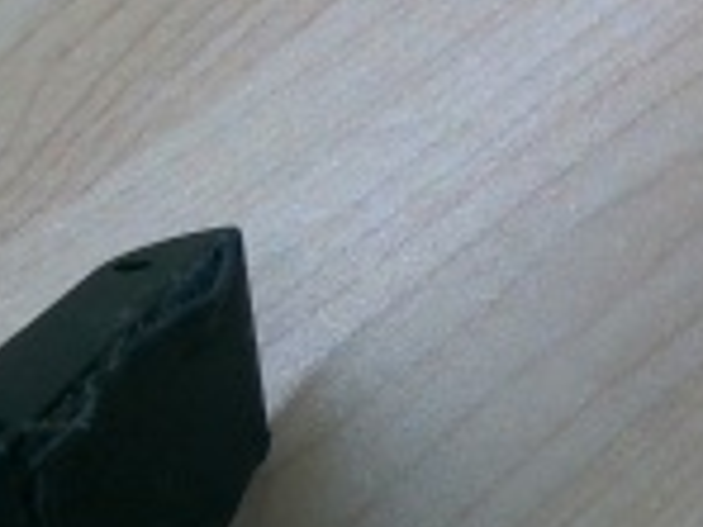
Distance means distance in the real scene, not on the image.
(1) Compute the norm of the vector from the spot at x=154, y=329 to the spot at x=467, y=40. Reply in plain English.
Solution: The vector from the spot at x=154, y=329 to the spot at x=467, y=40 has a length of 2.4 in.
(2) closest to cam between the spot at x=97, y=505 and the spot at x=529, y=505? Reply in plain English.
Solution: Comparing the spot at x=97, y=505 with the spot at x=529, y=505, the nearer to the camera is the spot at x=97, y=505.
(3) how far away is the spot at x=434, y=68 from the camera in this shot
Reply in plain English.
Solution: The spot at x=434, y=68 is at a depth of 4.9 in.
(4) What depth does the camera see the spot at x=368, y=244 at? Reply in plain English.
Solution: The photo places the spot at x=368, y=244 at a depth of 4.5 in.
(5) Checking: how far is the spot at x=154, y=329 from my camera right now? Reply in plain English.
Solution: The range from the camera to the spot at x=154, y=329 is 3.2 in.
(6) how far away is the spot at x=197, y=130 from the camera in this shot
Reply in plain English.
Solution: The spot at x=197, y=130 has a depth from the camera of 4.9 in.
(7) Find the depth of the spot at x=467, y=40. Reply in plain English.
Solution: The spot at x=467, y=40 appears at a camera distance of 4.9 in.
